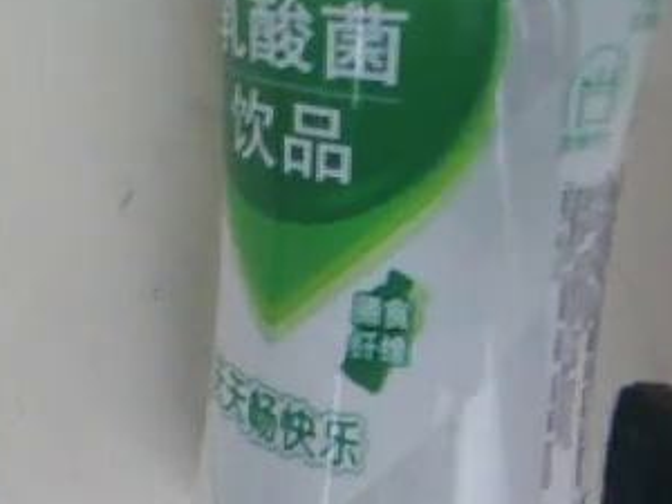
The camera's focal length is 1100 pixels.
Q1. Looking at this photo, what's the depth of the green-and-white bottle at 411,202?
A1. 5.4 inches

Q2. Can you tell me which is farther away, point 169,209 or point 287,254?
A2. point 169,209

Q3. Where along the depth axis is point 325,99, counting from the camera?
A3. 5.3 inches

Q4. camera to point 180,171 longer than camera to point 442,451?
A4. yes

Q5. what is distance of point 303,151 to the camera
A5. 5.5 inches

